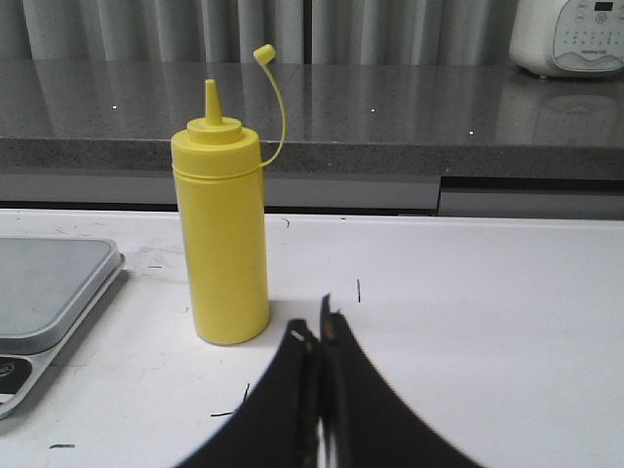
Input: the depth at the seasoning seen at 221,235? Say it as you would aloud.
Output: thirty-four centimetres
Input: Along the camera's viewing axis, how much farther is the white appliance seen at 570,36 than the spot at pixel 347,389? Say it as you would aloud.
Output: seventy-eight centimetres
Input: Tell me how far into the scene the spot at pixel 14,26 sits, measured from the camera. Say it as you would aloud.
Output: one hundred seventeen centimetres
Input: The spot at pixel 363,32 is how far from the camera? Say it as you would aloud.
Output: one hundred eleven centimetres
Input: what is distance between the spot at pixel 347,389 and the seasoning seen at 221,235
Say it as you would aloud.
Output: twenty-seven centimetres
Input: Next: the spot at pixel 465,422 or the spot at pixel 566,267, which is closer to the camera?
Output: the spot at pixel 465,422
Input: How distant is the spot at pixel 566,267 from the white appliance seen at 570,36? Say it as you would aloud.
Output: fifty-six centimetres
